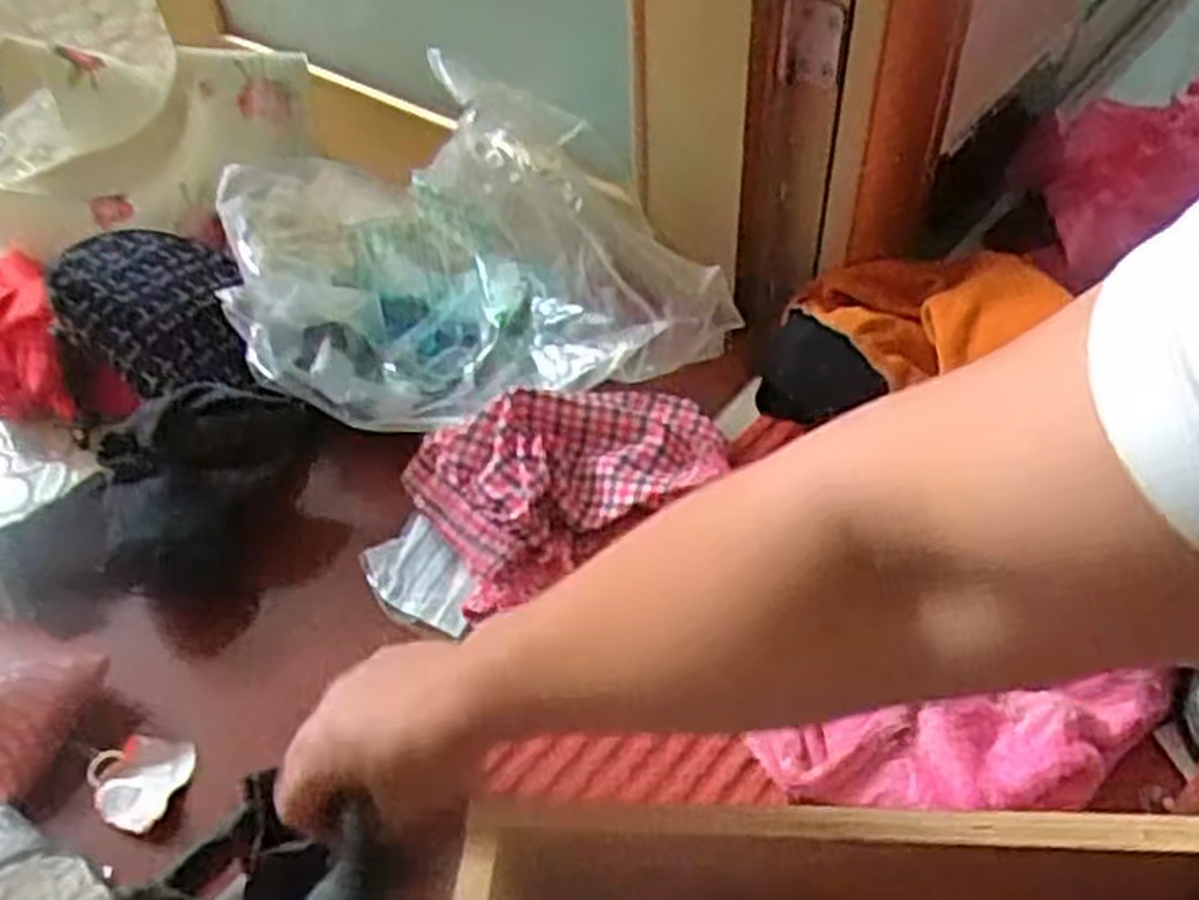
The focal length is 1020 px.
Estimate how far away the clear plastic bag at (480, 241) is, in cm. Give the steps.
Edges: (222, 302), (734, 302)
Physical size: about 35.7 cm
Size in pixels = 734 - 222 = 512 px
Depth = focal length * physical size / size in pixels = 1020 * 35.7 / 512 = 71.1 cm
